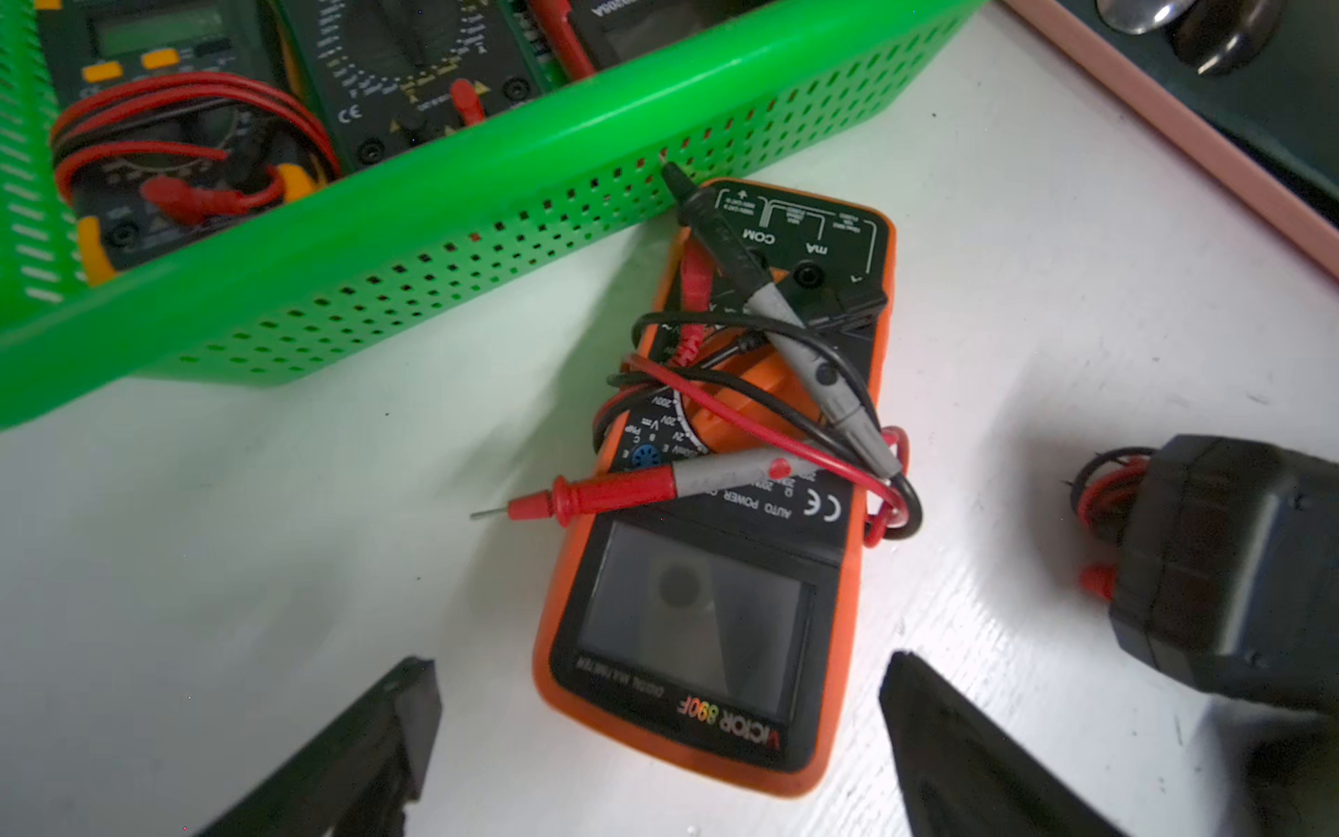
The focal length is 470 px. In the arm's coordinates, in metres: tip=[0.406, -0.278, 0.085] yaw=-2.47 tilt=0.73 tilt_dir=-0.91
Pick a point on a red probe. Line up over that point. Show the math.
Red probe: at (608, 496)
Where the gripper would land: (661, 645)
Offset right in the image ~ -0.014 m
Offset up in the image ~ 0.035 m
Image right, in the arm's axes = (cos(yaw), sin(yaw)) = (cos(-2.47), sin(-2.47)) = (-0.783, -0.622)
Image up, in the arm's axes = (-sin(yaw), cos(yaw)) = (0.622, -0.783)
Move = offset right * image right + offset up * image up = -0.014 * (-0.783, -0.622) + 0.035 * (0.622, -0.783) = (0.033, -0.019) m
Target = tip + move = (0.406, -0.278) + (0.033, -0.019) = (0.439, -0.297) m
Length of the move = sqrt(0.033**2 + (-0.019)**2) = 0.038 m
Already lined up (within 0.02 m)? 0.038 >= 0.02, so no
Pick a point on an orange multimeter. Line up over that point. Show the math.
Orange multimeter: at (713, 549)
Where the gripper would land: (661, 645)
Offset right in the image ~ 0.014 m
Offset up in the image ~ 0.023 m
Image right, in the arm's axes = (cos(yaw), sin(yaw)) = (cos(-2.47), sin(-2.47)) = (-0.783, -0.622)
Image up, in the arm's axes = (-sin(yaw), cos(yaw)) = (0.622, -0.783)
Move = offset right * image right + offset up * image up = 0.014 * (-0.783, -0.622) + 0.023 * (0.622, -0.783) = (0.003, -0.027) m
Target = tip + move = (0.406, -0.278) + (0.003, -0.027) = (0.409, -0.305) m
Length of the move = sqrt(0.003**2 + (-0.027)**2) = 0.027 m
Already lined up (within 0.02 m)? 0.027 >= 0.02, so no
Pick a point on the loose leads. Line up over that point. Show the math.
Loose leads: at (784, 412)
Where the gripper would land: (661, 645)
Offset right in the image ~ 0.032 m
Offset up in the image ~ 0.055 m
Image right, in the arm's axes = (cos(yaw), sin(yaw)) = (cos(-2.47), sin(-2.47)) = (-0.783, -0.622)
Image up, in the arm's axes = (-sin(yaw), cos(yaw)) = (0.622, -0.783)
Move = offset right * image right + offset up * image up = 0.032 * (-0.783, -0.622) + 0.055 * (0.622, -0.783) = (0.009, -0.063) m
Target = tip + move = (0.406, -0.278) + (0.009, -0.063) = (0.415, -0.341) m
Length of the move = sqrt(0.009**2 + (-0.063)**2) = 0.064 m
Already lined up (within 0.02 m)? 0.064 >= 0.02, so no
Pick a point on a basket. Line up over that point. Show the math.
Basket: at (450, 182)
Where the gripper would land: (661, 645)
Offset right in the image ~ -0.042 m
Offset up in the image ~ 0.089 m
Image right, in the arm's axes = (cos(yaw), sin(yaw)) = (cos(-2.47), sin(-2.47)) = (-0.783, -0.622)
Image up, in the arm's axes = (-sin(yaw), cos(yaw)) = (0.622, -0.783)
Move = offset right * image right + offset up * image up = -0.042 * (-0.783, -0.622) + 0.089 * (0.622, -0.783) = (0.088, -0.044) m
Target = tip + move = (0.406, -0.278) + (0.088, -0.044) = (0.494, -0.322) m
Length of the move = sqrt(0.088**2 + (-0.044)**2) = 0.098 m
Already lined up (within 0.02 m)? 0.098 >= 0.02, so no
